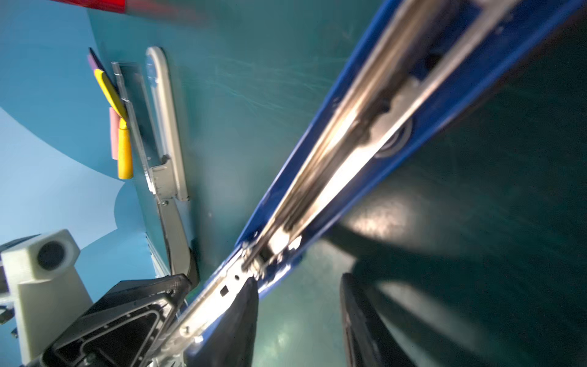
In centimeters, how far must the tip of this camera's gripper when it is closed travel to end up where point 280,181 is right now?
4.7

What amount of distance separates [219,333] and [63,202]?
2.337ft

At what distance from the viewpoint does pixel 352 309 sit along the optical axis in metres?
0.077

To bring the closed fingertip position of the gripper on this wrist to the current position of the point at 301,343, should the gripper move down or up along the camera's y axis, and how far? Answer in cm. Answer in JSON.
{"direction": "down", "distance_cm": 6.2}

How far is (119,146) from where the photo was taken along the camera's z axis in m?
0.415

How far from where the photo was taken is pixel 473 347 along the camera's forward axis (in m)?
0.067

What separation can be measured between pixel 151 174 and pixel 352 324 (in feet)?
0.745

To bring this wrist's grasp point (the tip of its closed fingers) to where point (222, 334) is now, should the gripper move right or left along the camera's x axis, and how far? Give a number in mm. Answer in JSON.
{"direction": "left", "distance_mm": 21}

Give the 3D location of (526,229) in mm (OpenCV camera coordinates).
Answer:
(58, 15, 52)

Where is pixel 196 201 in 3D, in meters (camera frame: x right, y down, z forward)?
(-0.110, 0.034, 0.227)

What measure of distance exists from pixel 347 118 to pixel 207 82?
0.118 metres

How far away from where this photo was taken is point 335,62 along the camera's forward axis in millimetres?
77

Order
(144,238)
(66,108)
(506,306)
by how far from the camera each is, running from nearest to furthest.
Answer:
(506,306) < (66,108) < (144,238)

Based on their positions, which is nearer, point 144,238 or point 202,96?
point 202,96

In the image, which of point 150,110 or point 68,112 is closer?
point 150,110

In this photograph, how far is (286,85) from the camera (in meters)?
0.096

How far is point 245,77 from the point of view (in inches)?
4.57

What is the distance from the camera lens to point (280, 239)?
10.5 centimetres

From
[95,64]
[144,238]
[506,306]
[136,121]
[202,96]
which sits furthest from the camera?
[144,238]

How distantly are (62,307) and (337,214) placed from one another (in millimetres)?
234

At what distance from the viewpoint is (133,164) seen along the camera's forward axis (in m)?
0.484

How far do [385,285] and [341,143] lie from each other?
0.058 meters

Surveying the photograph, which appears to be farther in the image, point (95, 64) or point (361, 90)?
point (95, 64)

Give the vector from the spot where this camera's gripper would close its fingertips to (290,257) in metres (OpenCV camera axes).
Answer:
(-0.001, -0.008, 0.012)

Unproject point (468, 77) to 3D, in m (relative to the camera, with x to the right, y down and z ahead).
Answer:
(0.044, -0.021, 0.052)

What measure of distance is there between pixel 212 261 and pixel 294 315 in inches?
5.42

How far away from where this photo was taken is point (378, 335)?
0.062 m
